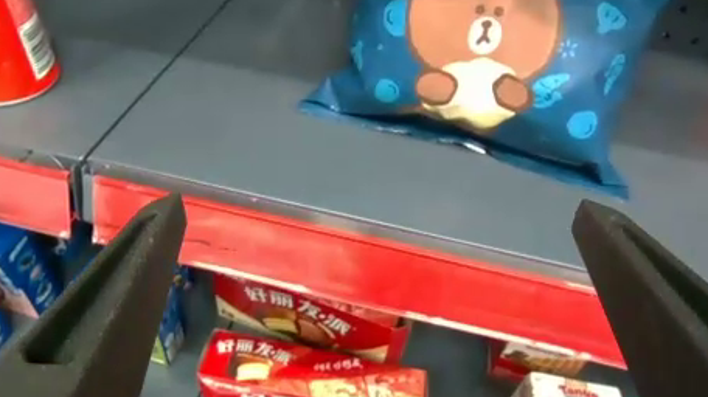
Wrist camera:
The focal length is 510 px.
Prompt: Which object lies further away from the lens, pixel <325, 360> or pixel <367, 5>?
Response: Looking at pixel <325, 360> and pixel <367, 5>, the one further back is pixel <325, 360>.

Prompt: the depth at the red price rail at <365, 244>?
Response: The red price rail at <365, 244> lies at roughly 25.2 centimetres from the camera.

